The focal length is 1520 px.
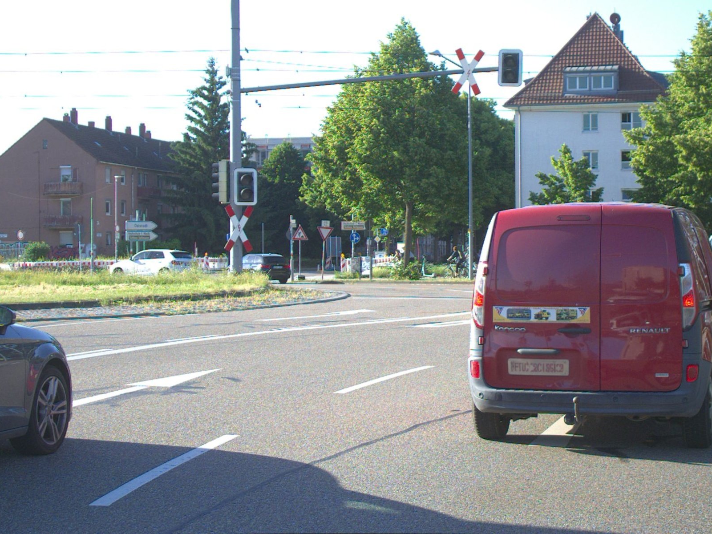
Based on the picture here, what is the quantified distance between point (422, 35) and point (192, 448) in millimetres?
63222

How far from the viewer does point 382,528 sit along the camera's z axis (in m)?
8.09

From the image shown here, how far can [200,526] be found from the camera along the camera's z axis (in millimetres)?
8078

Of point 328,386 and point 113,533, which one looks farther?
point 328,386

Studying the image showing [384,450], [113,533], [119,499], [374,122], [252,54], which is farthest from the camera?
[374,122]

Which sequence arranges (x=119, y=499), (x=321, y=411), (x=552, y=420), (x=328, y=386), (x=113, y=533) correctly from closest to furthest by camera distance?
(x=113, y=533), (x=119, y=499), (x=552, y=420), (x=321, y=411), (x=328, y=386)

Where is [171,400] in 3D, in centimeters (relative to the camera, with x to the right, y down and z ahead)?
(-168, 120, 1382)

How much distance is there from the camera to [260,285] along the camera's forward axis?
36578 mm

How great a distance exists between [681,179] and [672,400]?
61554 millimetres

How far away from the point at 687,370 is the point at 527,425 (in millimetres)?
1240

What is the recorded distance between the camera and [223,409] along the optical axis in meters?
13.2

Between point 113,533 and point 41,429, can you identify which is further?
point 41,429

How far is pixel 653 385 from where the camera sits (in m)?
10.2

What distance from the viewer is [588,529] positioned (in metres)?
8.11

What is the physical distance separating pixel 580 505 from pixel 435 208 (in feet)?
220

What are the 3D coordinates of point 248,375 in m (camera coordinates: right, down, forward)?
(-1.14, 1.14, 16.18)

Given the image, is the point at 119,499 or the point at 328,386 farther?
the point at 328,386

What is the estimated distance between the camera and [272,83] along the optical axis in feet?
134

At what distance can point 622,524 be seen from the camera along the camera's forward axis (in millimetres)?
8257

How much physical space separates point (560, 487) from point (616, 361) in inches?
45.0

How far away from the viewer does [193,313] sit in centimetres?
2786

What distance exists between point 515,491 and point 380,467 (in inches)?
44.8

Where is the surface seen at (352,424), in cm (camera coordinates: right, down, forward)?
(-3, 126, 1232)
